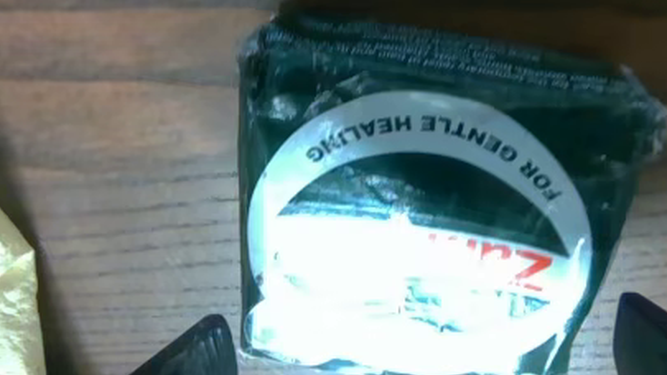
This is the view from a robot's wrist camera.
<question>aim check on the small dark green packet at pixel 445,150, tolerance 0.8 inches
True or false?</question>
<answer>false</answer>
